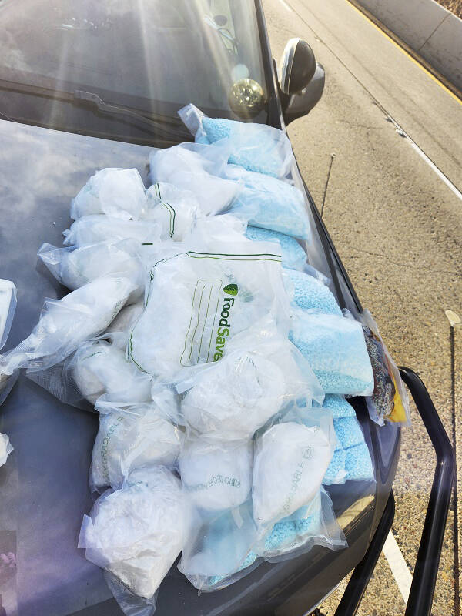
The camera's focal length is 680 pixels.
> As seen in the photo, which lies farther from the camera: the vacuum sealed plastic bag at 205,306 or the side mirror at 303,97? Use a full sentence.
Out of the vacuum sealed plastic bag at 205,306 and the side mirror at 303,97, the one further from the camera is the side mirror.
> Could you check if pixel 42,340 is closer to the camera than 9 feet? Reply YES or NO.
YES
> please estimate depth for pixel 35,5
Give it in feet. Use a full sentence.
The depth of pixel 35,5 is 6.5 feet.
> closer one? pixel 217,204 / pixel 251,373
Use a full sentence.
Depth-wise, of pixel 217,204 and pixel 251,373, the nearer is pixel 251,373.
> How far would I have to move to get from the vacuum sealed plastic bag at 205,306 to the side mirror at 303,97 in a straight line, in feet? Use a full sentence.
Going straight from the vacuum sealed plastic bag at 205,306 to the side mirror at 303,97 covers 3.5 feet.
